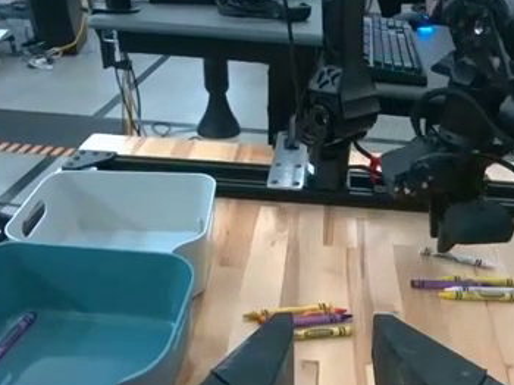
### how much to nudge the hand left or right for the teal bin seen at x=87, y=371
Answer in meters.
The off-center distance of the teal bin seen at x=87, y=371 from the gripper centerline is 0.193m left.

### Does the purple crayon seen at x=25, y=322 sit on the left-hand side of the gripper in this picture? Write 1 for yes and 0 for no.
1

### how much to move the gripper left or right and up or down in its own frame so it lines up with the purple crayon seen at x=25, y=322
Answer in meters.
The sideways and vertical offset from the gripper's axis to the purple crayon seen at x=25, y=322 is 0.268m left and 0.165m down.

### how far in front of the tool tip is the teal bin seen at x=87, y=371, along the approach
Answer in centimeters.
Measured along the approach axis, the fingertips are short of the teal bin seen at x=87, y=371 by 26.3cm.

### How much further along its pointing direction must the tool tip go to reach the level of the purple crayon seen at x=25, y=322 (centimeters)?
Only counting the approach direction, the purple crayon seen at x=25, y=322 is forward of the fingertip plane by 30.7cm.

